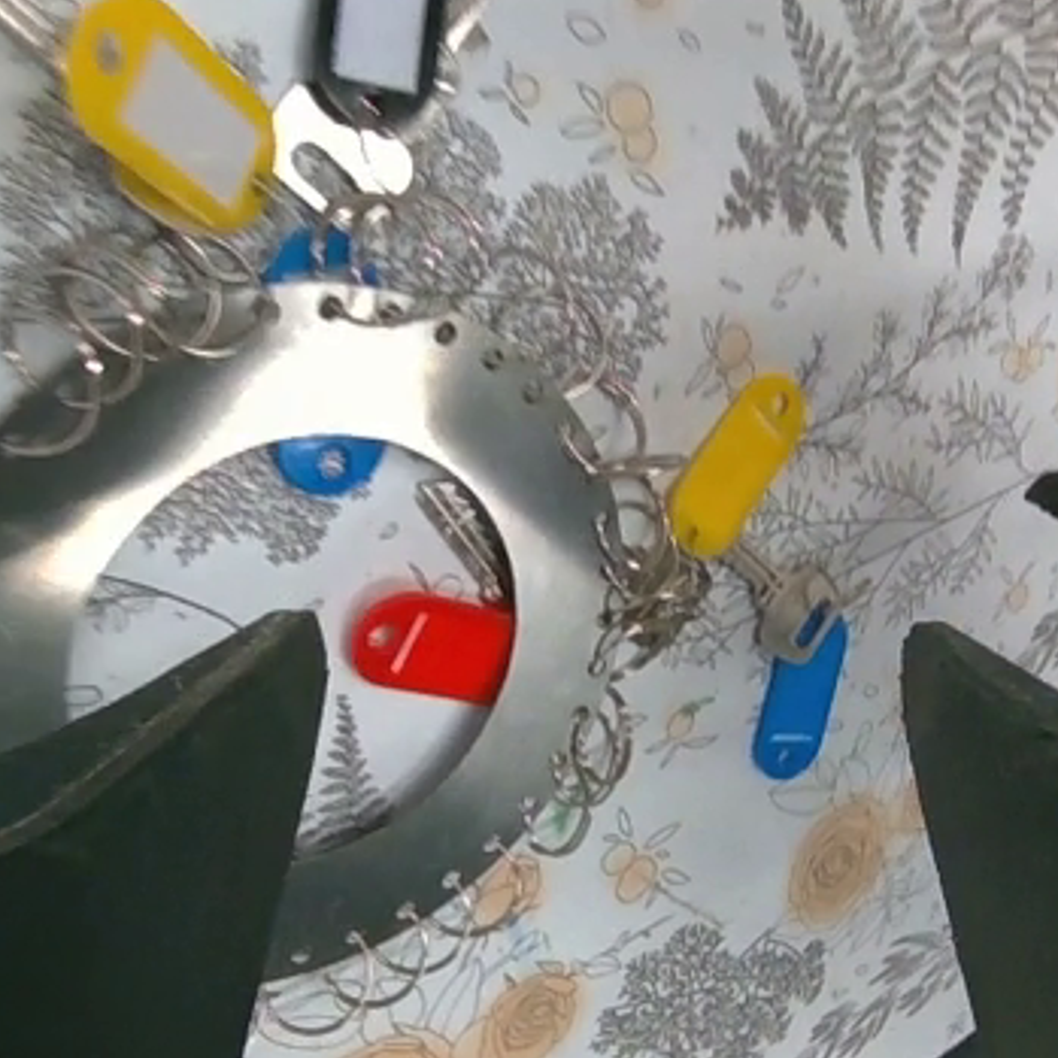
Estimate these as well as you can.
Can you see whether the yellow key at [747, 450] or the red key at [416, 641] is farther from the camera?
yellow key
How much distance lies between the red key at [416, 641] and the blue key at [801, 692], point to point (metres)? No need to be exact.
0.12
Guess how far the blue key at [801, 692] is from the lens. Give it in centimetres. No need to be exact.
31
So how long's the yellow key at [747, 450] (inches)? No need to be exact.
2
